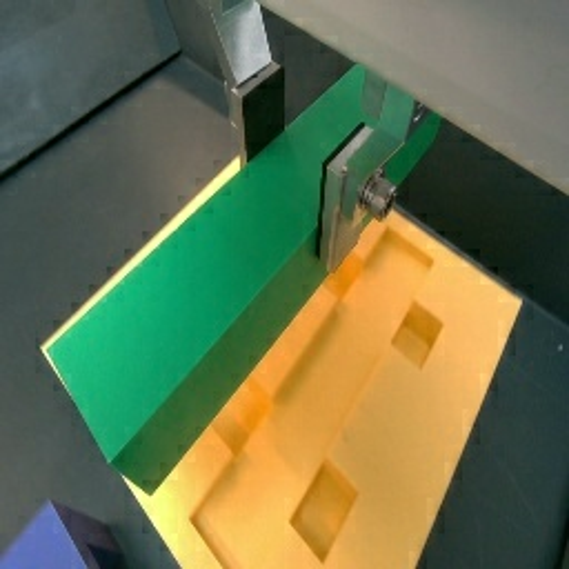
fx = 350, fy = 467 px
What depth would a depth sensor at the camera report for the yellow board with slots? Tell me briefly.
19.5cm or so.
